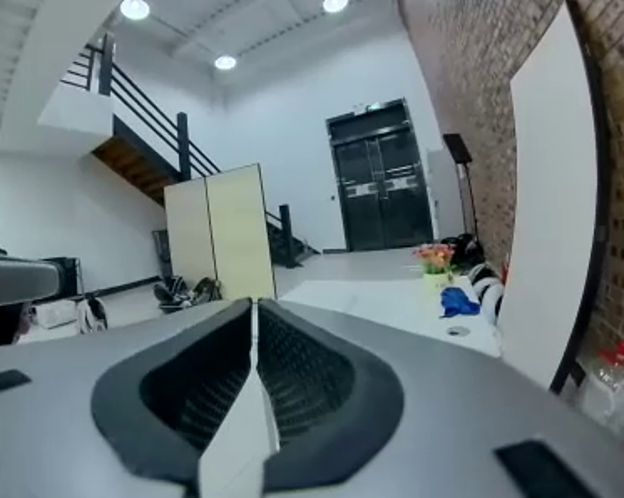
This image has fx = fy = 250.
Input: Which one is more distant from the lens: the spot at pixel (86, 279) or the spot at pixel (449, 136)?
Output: spot at pixel (86, 279)
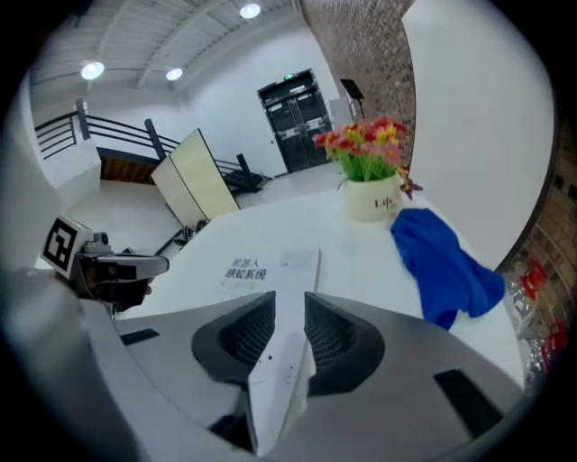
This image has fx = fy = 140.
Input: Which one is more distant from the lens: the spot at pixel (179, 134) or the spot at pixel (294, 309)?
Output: spot at pixel (179, 134)
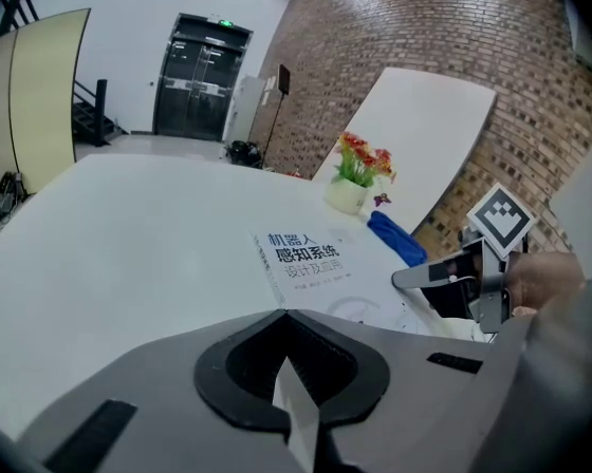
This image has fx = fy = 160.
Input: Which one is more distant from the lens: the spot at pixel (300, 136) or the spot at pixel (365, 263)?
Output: spot at pixel (300, 136)
